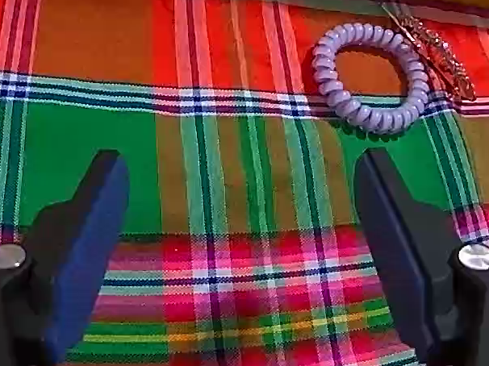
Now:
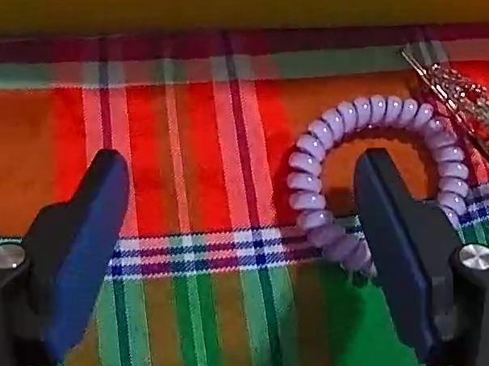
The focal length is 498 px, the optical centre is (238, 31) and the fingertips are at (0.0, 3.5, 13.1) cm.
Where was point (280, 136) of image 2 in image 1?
[305, 42]
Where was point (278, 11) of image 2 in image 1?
out of view
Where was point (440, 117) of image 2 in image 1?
[407, 43]
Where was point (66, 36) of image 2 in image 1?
out of view
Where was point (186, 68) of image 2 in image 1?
out of view
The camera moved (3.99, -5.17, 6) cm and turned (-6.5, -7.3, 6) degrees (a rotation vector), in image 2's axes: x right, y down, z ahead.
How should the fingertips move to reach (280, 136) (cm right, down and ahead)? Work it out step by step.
Same point in image 1: (305, 42)
Lens distortion: small
With the camera's turn undone = (305, 42) rotated by (6.5, 7.3, -6) degrees = (369, -26)
Shift in y = -26 - 136 = -162 px
Pixels from centre = -26 - 31 = -57 px
Depth = (focal length * move down - pixels from centre * move ahead) / shift = (498 * (-5.17) - (-57) * 6) / (-162) = (-2574.66 - (-342)) / (-162) = -2232.66 / (-162) = 13.8 cm
Right of the camera = (x - centre x) * depth / focal length = (280 - 238) * 13.8 / 498 = 1.2 cm
Down from the camera = (y - centre y) * depth / focal length = (136 - 31) * 13.8 / 498 = 2.9 cm
From the fingertips = (right, down, depth) - fingertips = (1.2, 2.9, 13.8) - (0.0, 3.5, 13.1) = (1.2, -0.6, 0.7) cm
Is that point where the fingertips would close? maybe
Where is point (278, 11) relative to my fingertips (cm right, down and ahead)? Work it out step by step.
Same point in image 1: out of view, so can't triangulate
Estimated depth ≈ 13.9 cm
Right of the camera = (x - centre x) * depth / focal length = (278 - 238) * 13.9 / 498 = 1.1 cm
Down from the camera = (y - centre y) * depth / focal length = (11 - 31) * 13.9 / 498 = -0.6 cm
From the fingertips = (right, down, depth) - fingertips = (1.1, -0.6, 13.9) - (0.0, 3.5, 13.1) = (1.1, -4.1, 0.8) cm
Is that point where the fingertips would close? no
